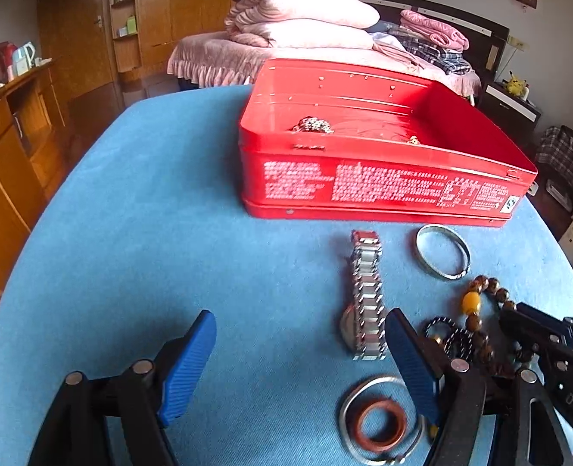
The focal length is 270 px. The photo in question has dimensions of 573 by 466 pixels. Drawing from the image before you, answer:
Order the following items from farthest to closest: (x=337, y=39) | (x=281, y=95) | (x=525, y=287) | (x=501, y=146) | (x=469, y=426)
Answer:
1. (x=337, y=39)
2. (x=281, y=95)
3. (x=501, y=146)
4. (x=525, y=287)
5. (x=469, y=426)

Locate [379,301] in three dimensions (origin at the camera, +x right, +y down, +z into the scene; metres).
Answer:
(0.052, 0.039, 0.138)

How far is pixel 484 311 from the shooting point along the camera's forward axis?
13.8 centimetres

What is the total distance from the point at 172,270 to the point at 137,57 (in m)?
3.516

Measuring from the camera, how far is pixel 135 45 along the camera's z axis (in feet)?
7.142

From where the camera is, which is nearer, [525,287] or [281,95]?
[525,287]

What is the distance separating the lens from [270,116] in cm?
30.0

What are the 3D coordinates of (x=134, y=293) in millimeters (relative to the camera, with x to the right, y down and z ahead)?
(-97, 37, 146)

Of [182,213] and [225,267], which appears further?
[182,213]

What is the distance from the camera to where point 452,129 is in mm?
276

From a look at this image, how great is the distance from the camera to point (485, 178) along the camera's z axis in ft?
0.503

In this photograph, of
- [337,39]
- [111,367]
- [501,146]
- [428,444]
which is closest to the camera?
[428,444]

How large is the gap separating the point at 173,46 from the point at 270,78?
3.164 meters

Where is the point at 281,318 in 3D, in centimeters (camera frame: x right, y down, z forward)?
(-0.3, 4.7, 14.0)

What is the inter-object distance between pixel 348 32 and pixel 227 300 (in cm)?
137.3

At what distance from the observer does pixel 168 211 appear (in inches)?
7.65

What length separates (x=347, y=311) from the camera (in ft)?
0.459

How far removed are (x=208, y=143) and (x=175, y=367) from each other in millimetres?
241

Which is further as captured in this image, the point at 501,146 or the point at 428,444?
the point at 501,146

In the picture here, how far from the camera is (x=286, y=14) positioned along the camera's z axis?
2.659ft

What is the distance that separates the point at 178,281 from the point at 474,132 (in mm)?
330

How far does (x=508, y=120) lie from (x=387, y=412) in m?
2.229

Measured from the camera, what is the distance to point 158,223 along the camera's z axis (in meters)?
0.186
